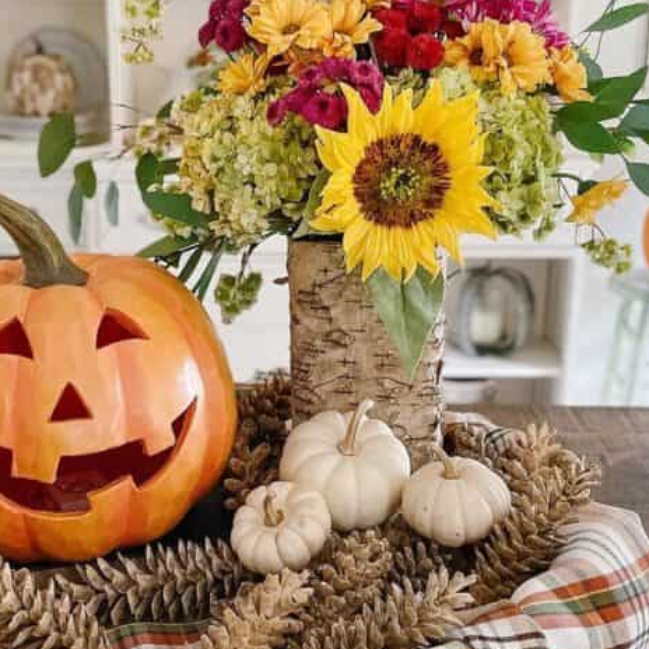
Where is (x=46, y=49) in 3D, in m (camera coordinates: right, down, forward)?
(-0.74, -0.74, 3.06)

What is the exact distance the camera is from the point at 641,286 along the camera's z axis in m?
2.77

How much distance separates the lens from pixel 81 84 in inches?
122

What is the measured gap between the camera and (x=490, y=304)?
3.02 meters

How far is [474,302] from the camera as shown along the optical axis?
3028 mm

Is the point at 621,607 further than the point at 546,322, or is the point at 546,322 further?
the point at 546,322

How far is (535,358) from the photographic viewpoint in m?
3.04

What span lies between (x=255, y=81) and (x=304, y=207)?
9 cm

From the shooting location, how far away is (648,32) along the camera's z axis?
3.03m

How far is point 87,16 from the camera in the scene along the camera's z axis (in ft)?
10.0

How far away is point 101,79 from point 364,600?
2.60m

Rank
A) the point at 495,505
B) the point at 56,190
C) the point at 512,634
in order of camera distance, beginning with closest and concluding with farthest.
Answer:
1. the point at 512,634
2. the point at 495,505
3. the point at 56,190

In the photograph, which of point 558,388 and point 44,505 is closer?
point 44,505

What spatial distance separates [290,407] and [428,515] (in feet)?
0.83

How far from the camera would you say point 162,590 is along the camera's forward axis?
2.52 feet

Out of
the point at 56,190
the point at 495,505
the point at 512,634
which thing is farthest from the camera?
the point at 56,190

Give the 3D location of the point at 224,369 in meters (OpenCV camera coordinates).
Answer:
(-0.08, 0.03, 0.88)

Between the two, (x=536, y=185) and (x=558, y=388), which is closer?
(x=536, y=185)

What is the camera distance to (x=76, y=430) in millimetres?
778

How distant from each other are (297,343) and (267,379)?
168 mm

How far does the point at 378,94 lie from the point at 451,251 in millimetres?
112

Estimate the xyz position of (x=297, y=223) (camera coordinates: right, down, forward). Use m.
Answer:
(-0.02, -0.07, 0.84)

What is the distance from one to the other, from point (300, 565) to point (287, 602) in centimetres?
7
